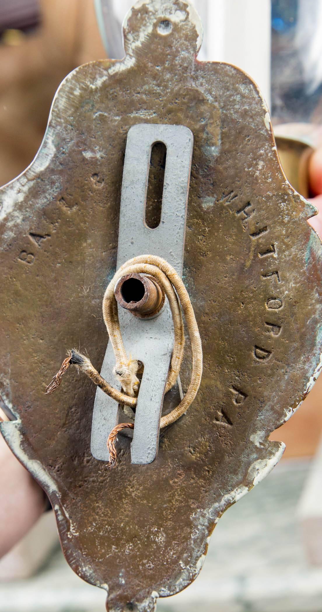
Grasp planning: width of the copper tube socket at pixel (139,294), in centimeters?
1.1 cm
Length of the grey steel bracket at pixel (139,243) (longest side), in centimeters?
10.1 cm
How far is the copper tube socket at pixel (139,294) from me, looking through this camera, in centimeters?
21.2 cm
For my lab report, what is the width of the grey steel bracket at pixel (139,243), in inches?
0.8 in
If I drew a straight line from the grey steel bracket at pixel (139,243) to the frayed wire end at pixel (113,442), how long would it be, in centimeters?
5.9 cm
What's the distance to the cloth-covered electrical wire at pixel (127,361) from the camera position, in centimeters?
21.1 cm
